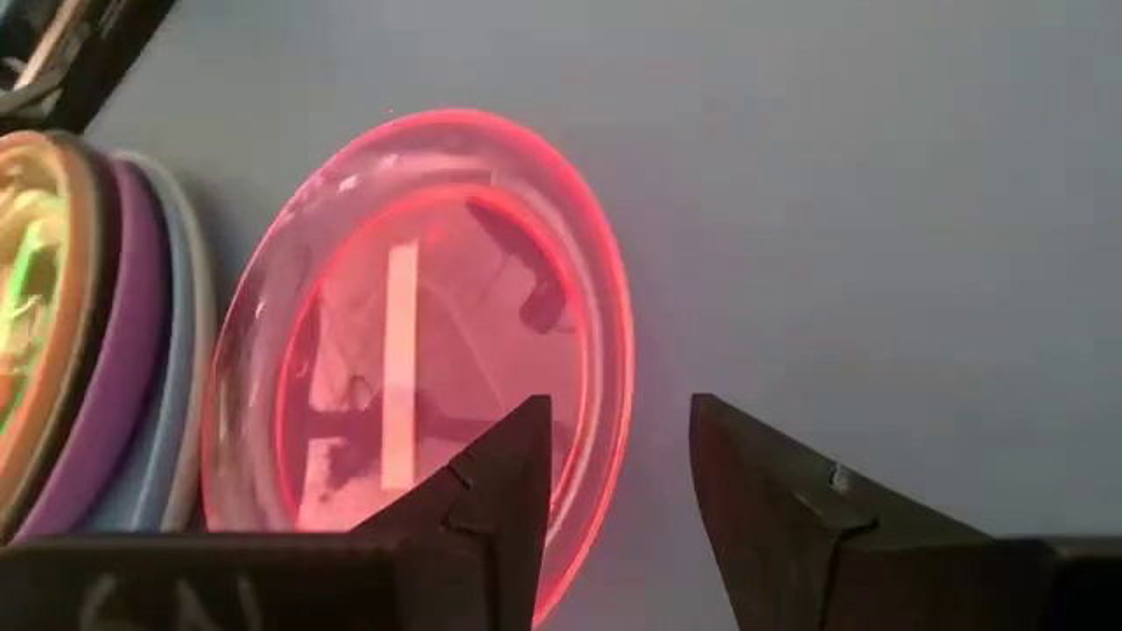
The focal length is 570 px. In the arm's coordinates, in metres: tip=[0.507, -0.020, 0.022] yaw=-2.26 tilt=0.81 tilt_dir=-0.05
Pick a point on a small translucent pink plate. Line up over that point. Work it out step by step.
Small translucent pink plate: at (421, 333)
Going straight down, the gripper lands at: (649, 419)
Error right in the picture ≈ -0.066 m
Error up in the picture ≈ 0.026 m
Picture right, in the arm's axes = (cos(yaw), sin(yaw)) = (cos(-2.26), sin(-2.26)) = (-0.636, -0.772)
Picture up, in the arm's axes = (-sin(yaw), cos(yaw)) = (0.772, -0.636)
Move = error right * picture right + error up * picture up = -0.066 * (-0.636, -0.772) + 0.026 * (0.772, -0.636) = (0.062, 0.034) m
Target = tip + move = (0.507, -0.020) + (0.062, 0.034) = (0.569, 0.014) m
Distance to move = sqrt(0.062^2 + 0.034^2) = 0.071 m
Already lined up (within 0.02 m)? 0.071 >= 0.02, so no
